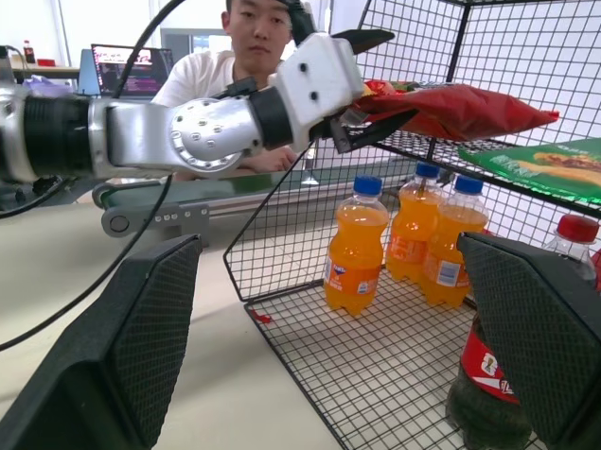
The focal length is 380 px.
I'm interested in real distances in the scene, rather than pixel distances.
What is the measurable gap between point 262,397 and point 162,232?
0.34 metres

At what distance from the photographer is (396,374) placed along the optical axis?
355 mm

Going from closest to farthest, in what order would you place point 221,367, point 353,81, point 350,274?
point 353,81 → point 221,367 → point 350,274

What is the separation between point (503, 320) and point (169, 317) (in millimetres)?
72

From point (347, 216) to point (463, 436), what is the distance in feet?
0.75

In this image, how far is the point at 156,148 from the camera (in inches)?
10.47

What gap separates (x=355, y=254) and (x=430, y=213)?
0.432 ft

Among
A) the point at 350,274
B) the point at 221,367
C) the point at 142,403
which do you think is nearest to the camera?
the point at 142,403

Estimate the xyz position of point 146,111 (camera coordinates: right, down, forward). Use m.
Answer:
(-0.110, -0.081, 0.263)

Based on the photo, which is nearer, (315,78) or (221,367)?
(315,78)

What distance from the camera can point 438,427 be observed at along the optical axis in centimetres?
30.4

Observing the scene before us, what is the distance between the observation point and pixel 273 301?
17.52 inches

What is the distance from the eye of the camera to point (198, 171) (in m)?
0.28

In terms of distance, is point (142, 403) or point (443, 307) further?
point (443, 307)

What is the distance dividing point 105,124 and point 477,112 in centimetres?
26.2

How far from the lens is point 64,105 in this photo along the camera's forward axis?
0.803 feet

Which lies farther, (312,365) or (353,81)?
(312,365)

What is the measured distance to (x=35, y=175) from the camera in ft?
0.83

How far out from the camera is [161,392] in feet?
0.24

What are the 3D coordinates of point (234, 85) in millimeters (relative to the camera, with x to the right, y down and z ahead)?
(-52, -110, 292)

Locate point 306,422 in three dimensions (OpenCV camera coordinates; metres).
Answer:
(0.005, 0.158, 0.298)

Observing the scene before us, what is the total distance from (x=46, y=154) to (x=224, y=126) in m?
0.12

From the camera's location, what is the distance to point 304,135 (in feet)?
0.91
